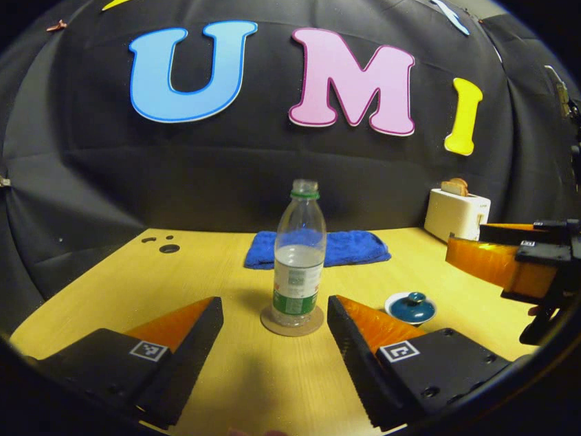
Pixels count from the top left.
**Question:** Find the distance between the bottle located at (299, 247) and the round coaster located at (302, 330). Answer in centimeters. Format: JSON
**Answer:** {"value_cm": 15.2}

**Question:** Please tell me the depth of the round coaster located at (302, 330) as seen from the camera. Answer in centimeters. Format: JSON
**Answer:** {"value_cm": 26.3}

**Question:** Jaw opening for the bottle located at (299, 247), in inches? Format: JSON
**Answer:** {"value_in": 2.2}

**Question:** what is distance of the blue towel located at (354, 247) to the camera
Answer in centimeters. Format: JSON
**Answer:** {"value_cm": 50.0}

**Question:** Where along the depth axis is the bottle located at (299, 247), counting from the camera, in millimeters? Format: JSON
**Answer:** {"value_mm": 236}

